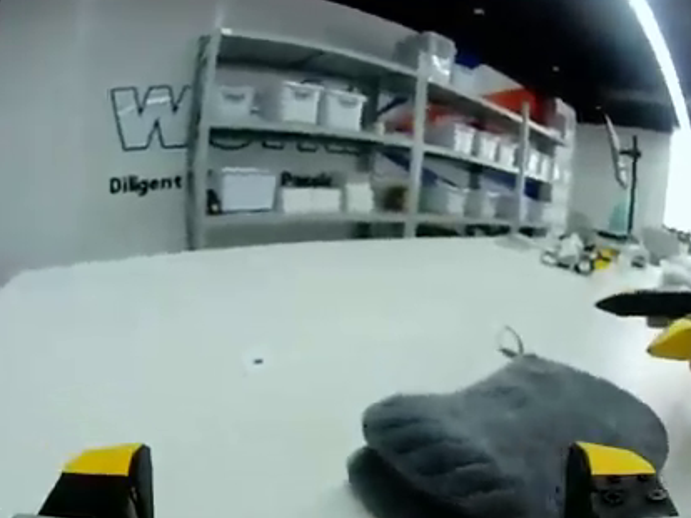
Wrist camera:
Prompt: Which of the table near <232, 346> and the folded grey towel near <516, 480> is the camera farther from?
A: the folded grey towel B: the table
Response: B: the table

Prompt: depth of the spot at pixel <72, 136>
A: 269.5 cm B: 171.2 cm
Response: B: 171.2 cm

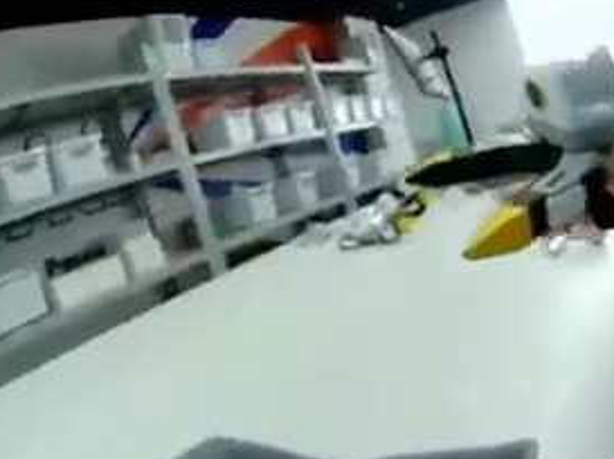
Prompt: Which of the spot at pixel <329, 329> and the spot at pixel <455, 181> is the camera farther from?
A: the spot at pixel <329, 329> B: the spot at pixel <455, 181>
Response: A: the spot at pixel <329, 329>

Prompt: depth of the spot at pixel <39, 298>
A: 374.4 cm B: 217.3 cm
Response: B: 217.3 cm

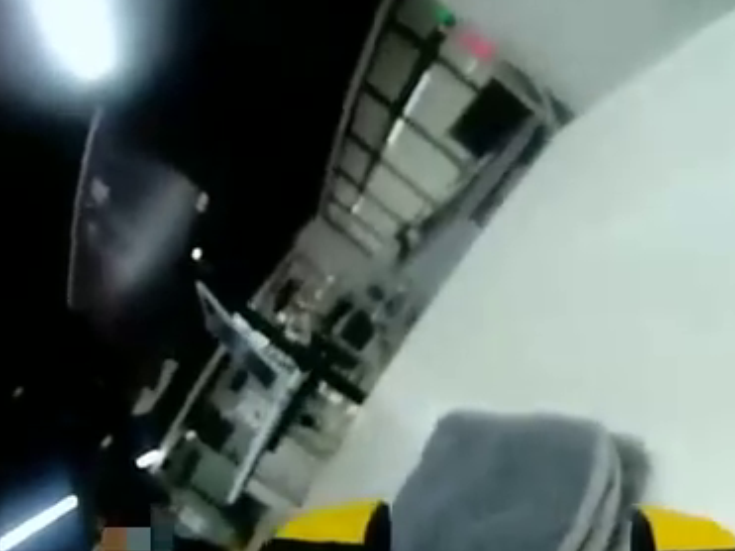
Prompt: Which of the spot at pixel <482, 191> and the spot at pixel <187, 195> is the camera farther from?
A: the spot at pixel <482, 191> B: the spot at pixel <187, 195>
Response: A: the spot at pixel <482, 191>

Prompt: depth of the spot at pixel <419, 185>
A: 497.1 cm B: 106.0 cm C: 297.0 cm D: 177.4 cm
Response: A: 497.1 cm

